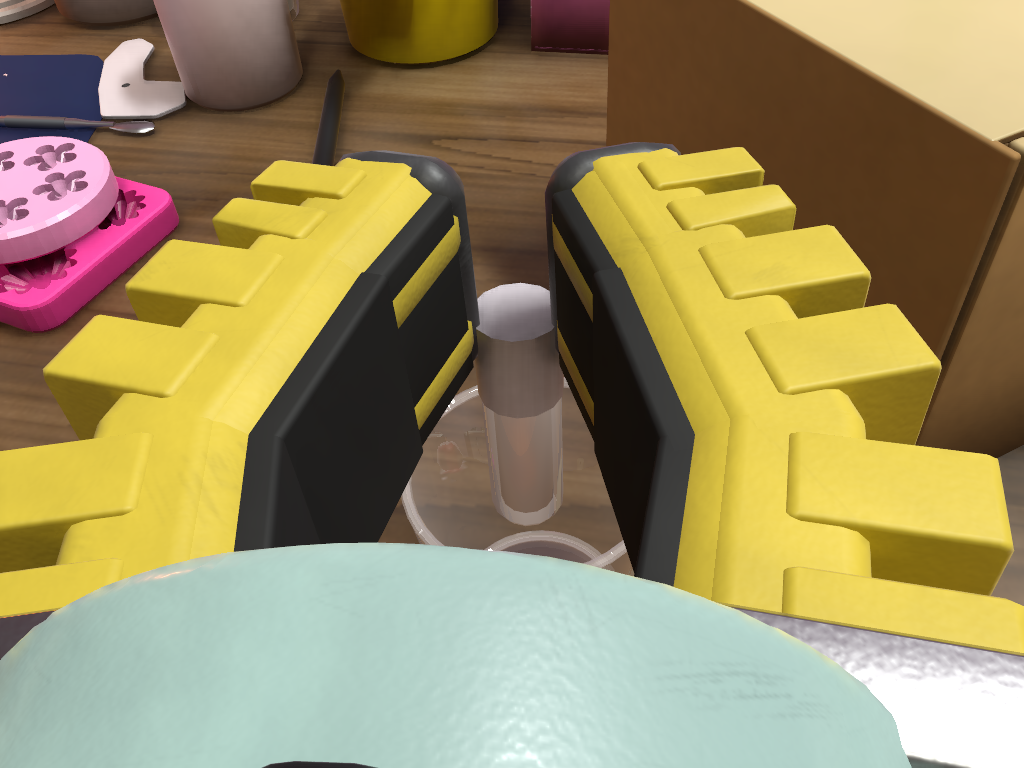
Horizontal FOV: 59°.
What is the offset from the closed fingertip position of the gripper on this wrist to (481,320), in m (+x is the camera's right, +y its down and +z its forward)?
(-0.004, 0.002, 0.010)

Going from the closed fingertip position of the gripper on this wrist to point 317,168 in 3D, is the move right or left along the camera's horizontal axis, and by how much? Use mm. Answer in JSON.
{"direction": "left", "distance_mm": 23}

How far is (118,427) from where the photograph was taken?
0.265 ft

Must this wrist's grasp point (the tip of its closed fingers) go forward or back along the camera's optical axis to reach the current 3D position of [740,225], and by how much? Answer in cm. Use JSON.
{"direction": "back", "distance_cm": 2.0}

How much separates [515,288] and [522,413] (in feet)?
0.060

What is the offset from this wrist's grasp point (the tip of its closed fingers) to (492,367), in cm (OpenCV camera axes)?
(-0.2, 0.9, 1.1)

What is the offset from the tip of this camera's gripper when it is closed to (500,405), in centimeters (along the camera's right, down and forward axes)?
(-0.1, 1.4, 1.6)

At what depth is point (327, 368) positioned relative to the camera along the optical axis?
89 mm

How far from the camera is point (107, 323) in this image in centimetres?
9.1

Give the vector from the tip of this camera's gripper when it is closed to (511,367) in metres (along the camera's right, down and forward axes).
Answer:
(0.000, 0.009, 0.010)

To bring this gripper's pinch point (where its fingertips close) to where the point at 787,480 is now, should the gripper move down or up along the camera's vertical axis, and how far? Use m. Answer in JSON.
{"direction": "down", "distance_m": 0.019}

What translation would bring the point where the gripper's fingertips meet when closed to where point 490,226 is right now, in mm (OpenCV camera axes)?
(-7, -46, 209)

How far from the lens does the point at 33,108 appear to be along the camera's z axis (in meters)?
0.406

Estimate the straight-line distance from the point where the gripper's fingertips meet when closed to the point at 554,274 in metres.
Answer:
0.007

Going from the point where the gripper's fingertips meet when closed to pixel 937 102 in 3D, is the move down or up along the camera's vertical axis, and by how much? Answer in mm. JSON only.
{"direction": "up", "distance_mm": 41}

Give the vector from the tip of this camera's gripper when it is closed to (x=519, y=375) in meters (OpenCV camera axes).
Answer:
(0.002, 0.010, 0.011)

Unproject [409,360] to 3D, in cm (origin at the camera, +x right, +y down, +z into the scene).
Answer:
(-1.2, -0.3, 10.9)

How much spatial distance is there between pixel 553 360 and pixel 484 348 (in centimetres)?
1.0

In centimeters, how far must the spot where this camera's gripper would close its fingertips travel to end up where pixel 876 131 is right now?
10.6
